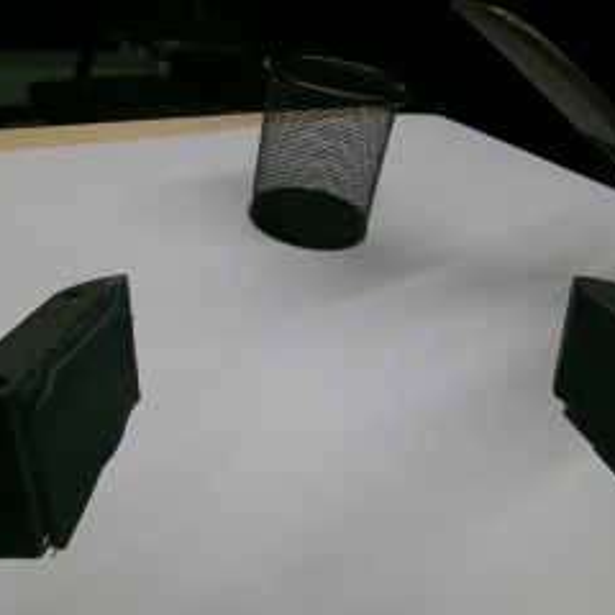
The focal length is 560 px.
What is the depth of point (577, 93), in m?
0.232
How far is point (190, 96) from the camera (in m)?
1.314
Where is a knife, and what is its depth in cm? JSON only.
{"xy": [590, 116], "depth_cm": 24.3}
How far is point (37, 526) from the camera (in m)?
0.073
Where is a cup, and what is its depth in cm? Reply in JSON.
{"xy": [321, 149], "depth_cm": 32.2}
